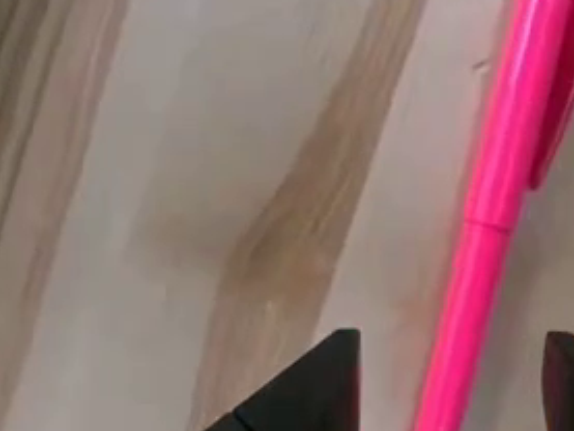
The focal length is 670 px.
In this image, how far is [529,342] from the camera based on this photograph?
139 mm

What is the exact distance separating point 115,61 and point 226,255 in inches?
1.81

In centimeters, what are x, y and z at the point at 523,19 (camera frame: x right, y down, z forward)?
(4.7, -3.9, 12.9)

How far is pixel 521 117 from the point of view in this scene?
131mm

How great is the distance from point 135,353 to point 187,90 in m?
0.057

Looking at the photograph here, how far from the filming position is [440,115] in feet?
0.459

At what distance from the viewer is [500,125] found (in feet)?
0.434

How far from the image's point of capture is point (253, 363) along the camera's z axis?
0.146 m

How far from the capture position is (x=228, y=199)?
0.477ft

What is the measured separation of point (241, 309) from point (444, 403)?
4.7cm

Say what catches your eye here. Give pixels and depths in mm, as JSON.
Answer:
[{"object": "pink pen", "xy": [492, 226], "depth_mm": 133}]

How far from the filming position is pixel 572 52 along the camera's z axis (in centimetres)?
12.9

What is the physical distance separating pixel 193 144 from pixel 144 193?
0.015m

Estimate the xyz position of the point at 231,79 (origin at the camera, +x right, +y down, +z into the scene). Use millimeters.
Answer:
(-11, -28, 144)

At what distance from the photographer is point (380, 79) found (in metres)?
0.141
